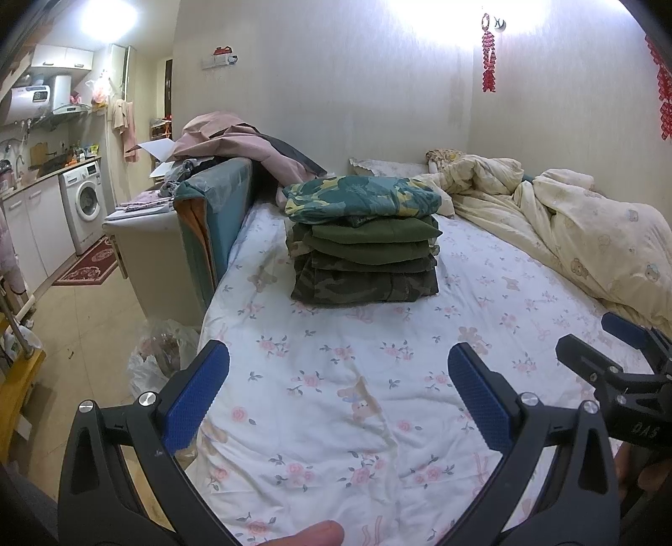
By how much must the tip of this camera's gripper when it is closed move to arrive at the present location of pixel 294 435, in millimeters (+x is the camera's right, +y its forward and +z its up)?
(-49, 119, -154)

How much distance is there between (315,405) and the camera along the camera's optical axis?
0.290 meters

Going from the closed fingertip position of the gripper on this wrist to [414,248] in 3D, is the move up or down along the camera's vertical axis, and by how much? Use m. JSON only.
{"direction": "up", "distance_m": 0.075}

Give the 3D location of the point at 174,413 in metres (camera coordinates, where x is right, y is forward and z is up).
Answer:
(-0.052, 0.062, -0.046)

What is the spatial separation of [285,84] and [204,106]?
51.1cm

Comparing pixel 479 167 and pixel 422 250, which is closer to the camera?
pixel 422 250

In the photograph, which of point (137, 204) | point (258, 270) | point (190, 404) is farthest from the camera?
point (137, 204)

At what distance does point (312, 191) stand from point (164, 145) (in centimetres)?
93.2

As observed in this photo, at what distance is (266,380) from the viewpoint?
0.312 m

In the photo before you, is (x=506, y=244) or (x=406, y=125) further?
(x=406, y=125)

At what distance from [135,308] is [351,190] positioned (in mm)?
1287

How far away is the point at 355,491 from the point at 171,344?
0.732 m

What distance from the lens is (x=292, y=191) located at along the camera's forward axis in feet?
1.653

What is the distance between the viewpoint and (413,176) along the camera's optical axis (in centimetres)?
140.5

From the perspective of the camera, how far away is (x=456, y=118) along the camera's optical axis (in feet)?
4.867

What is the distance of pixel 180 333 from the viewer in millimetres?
719

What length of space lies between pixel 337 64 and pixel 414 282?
1.481 metres

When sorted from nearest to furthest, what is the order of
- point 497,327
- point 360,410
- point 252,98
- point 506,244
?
point 360,410
point 497,327
point 506,244
point 252,98

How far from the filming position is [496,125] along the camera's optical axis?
1.236 m

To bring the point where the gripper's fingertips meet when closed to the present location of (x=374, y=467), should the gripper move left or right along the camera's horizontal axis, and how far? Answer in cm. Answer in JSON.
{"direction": "right", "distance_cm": 4.1}

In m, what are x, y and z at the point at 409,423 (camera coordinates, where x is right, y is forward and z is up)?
(0.090, 0.272, -0.190)

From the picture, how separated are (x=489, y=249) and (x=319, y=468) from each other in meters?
0.757

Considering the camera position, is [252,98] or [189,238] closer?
[189,238]

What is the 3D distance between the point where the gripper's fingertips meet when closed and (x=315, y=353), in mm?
254

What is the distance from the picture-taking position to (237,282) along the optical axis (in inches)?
18.79

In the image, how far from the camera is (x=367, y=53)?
3.942 ft

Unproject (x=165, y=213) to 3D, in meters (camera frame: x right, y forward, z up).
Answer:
(-0.451, 0.560, 0.147)
